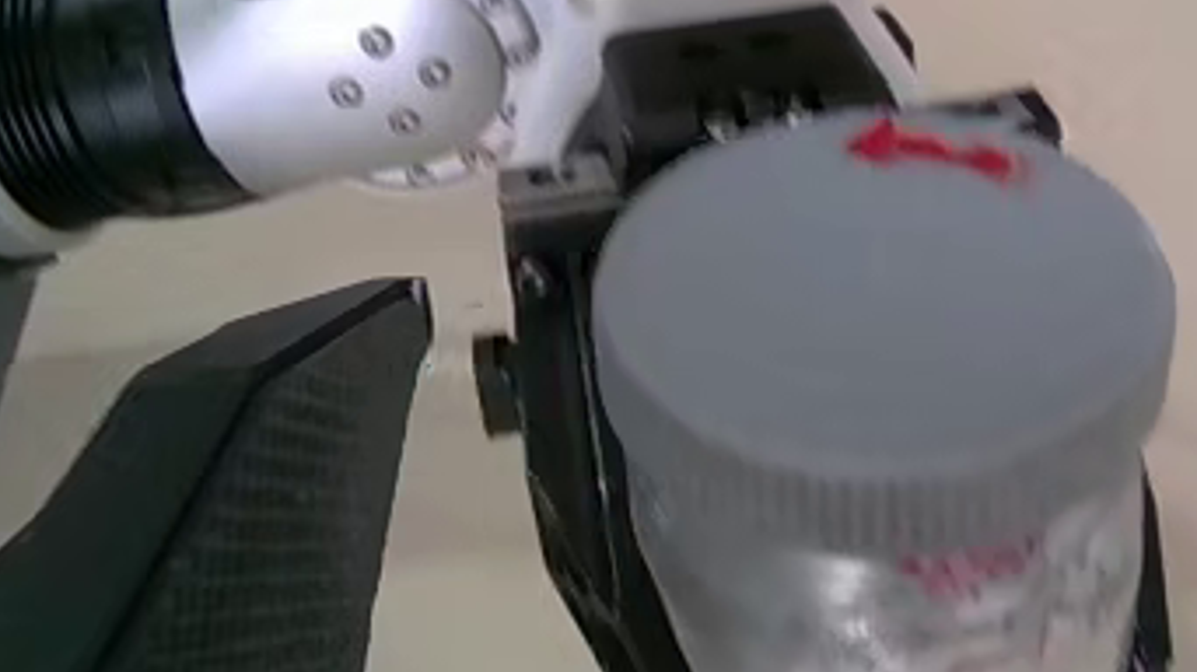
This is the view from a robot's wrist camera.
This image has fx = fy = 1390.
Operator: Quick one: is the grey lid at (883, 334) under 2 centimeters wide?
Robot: No.
